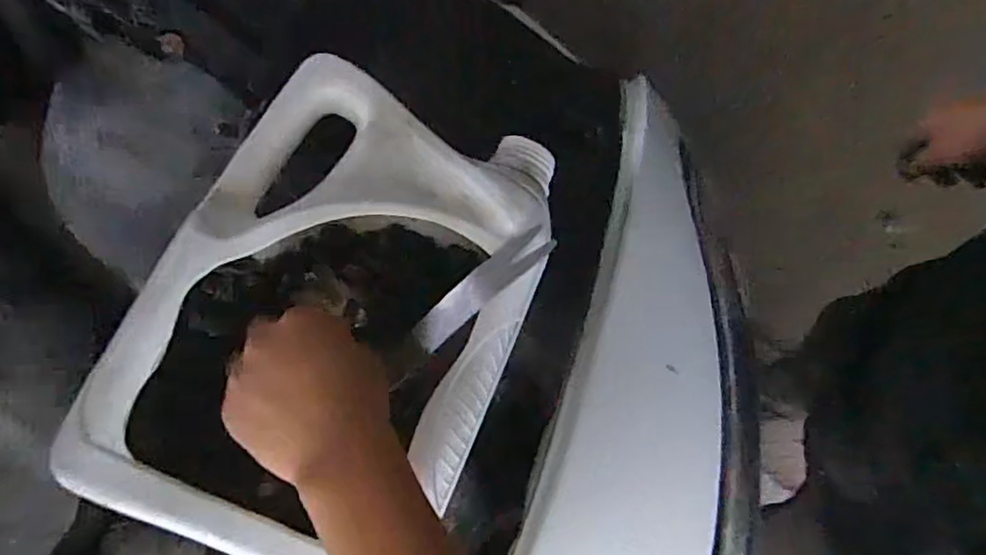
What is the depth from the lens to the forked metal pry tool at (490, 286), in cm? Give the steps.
Edges: (414, 337), (542, 228)
Actual span parallel to the image plane ≈ 9.9 cm
Span in pixels = √((542 - 414)² + (337 - 228)²) = 168 px
Focal length ≈ 660 px
Depth = focal length · actual span / span in pixels = 660 · 9.9 / 168 = 38.9 cm
